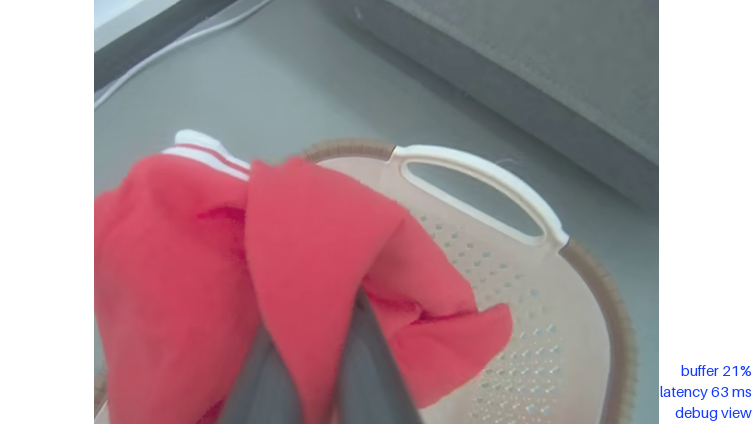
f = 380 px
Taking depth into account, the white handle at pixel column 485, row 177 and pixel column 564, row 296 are 9.4 centimetres apart.
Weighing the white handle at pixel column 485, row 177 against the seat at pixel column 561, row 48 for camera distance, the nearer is the white handle.
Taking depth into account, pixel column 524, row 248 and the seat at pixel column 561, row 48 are 16.0 centimetres apart.
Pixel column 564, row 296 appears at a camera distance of 25.1 centimetres.
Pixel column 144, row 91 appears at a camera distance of 43.6 centimetres.
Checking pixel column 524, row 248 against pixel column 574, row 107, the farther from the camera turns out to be pixel column 574, row 107.
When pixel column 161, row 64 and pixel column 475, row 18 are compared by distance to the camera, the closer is pixel column 475, row 18.
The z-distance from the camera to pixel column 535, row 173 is 44.2 centimetres.
